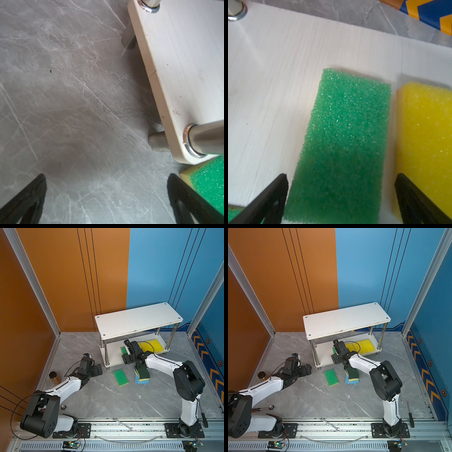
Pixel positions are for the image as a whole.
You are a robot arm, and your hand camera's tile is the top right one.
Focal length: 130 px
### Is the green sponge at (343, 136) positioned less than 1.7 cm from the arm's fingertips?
no

